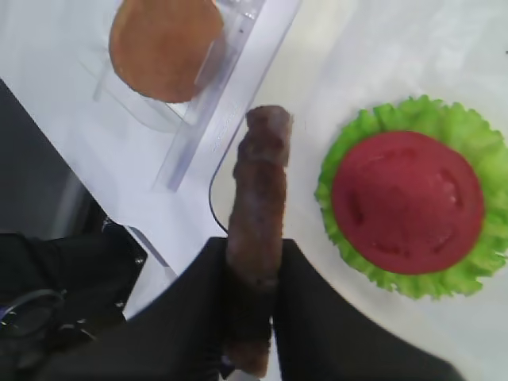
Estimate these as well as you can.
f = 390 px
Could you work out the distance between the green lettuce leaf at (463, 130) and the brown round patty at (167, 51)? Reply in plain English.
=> They're about 21 cm apart.
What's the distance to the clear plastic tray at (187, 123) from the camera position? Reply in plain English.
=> Maybe 37 cm.
